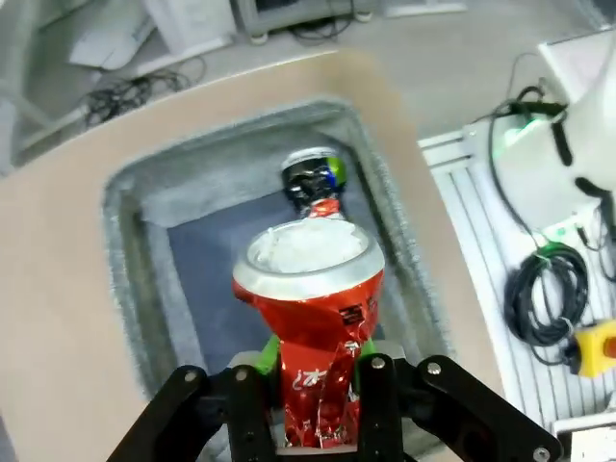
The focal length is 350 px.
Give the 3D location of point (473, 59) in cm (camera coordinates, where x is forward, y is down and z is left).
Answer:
(134.4, -81.9, -75.6)

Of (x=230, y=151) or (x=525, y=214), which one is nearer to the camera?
(x=230, y=151)

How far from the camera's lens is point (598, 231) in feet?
1.418

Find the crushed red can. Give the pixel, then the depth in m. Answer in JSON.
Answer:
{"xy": [318, 357], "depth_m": 0.111}

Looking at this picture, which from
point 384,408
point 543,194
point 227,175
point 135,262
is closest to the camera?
point 384,408

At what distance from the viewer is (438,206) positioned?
0.327 metres

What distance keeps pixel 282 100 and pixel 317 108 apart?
0.106 meters

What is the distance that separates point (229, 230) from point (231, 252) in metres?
0.021

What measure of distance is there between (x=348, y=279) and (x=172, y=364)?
0.782ft

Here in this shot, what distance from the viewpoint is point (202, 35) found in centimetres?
126.7

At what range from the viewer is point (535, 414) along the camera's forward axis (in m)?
0.403

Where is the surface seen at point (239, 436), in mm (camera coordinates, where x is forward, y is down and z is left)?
(85, 56, 19)

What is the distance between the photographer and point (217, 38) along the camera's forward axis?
131.3cm

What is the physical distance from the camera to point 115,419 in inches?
11.21

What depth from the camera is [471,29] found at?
1383 mm

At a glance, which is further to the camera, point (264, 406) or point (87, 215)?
point (87, 215)

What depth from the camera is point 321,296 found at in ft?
0.328

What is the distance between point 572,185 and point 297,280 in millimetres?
384
